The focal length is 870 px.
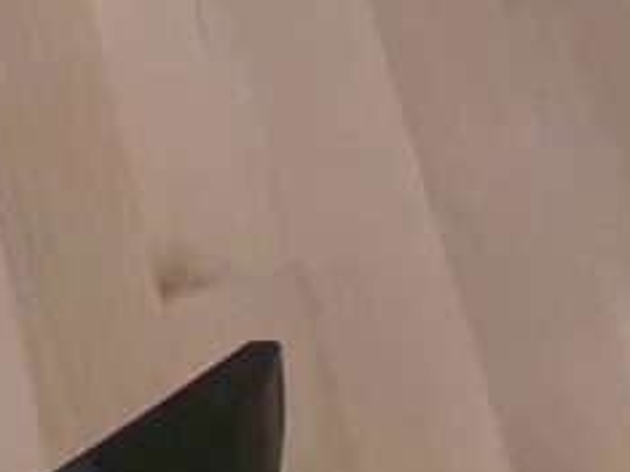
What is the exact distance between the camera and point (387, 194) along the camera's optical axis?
1.068ft

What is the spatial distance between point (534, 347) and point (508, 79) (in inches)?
4.03

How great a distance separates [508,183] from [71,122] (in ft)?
0.545

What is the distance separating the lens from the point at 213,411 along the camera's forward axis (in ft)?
0.267

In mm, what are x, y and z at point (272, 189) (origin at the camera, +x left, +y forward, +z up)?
(15, 330, 18)

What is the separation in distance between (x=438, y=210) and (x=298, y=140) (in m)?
0.059

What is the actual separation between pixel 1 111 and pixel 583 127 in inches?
8.68

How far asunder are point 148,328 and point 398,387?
0.302 ft

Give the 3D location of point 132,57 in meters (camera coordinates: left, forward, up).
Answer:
(0.069, 0.342, 0.068)

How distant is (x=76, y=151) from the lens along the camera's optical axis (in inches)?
13.16

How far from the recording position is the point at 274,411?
3.61 inches

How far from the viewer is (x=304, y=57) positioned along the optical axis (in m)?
0.339

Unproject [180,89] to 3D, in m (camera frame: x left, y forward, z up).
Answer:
(0.050, 0.338, 0.056)

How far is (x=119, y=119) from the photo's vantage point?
0.336 m

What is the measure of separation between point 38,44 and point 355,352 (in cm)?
17.0

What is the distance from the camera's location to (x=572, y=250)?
0.314 meters

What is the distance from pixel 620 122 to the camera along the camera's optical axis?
0.322 metres

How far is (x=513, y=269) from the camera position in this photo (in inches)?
12.39
